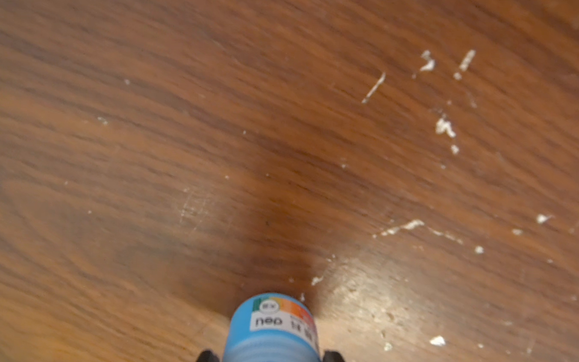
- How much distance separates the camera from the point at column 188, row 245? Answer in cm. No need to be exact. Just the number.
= 10
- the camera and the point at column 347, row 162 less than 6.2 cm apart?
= no
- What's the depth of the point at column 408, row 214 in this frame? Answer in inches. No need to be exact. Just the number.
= 4
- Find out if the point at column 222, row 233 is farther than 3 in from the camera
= yes
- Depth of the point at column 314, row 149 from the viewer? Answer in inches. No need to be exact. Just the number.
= 4
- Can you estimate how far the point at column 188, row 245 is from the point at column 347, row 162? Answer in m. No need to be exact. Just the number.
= 0.06
